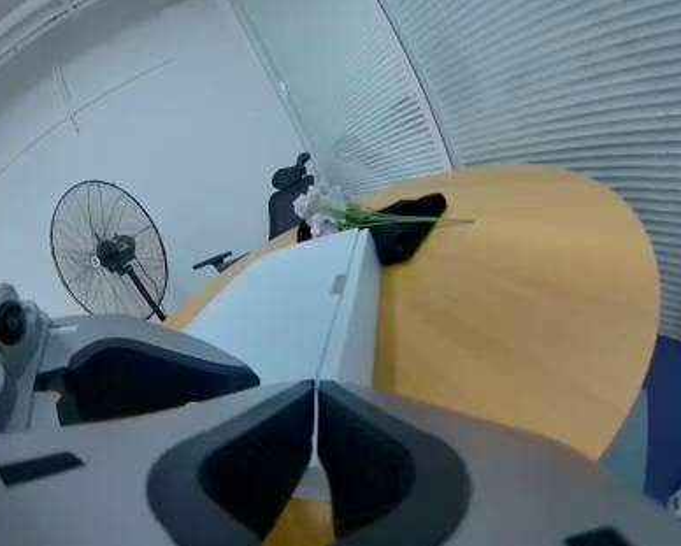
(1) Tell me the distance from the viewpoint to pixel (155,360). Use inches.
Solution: ~4.5 in
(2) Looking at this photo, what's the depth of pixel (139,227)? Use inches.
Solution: ~43.4 in
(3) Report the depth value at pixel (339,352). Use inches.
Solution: ~6.6 in
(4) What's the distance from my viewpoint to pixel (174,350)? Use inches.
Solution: ~4.8 in
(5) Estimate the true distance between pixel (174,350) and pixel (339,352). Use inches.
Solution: ~3.9 in
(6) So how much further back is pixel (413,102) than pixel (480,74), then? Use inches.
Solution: ~8.5 in
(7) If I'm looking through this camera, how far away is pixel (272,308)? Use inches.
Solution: ~10.0 in
